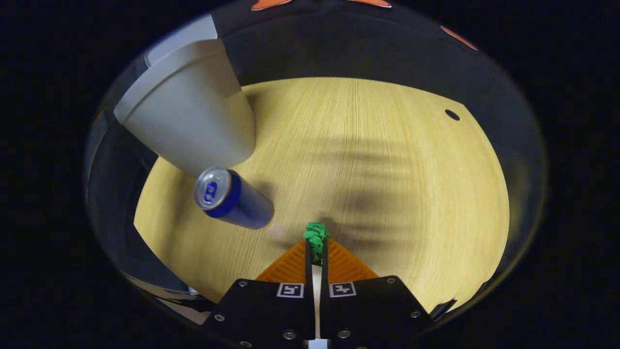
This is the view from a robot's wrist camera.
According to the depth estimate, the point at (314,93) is 43.3 cm from the camera.
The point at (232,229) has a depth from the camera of 26.2 cm.
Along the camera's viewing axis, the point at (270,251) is 23.3 cm out.
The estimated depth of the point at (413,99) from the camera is 36.3 cm.
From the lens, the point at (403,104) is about 35.0 cm away.
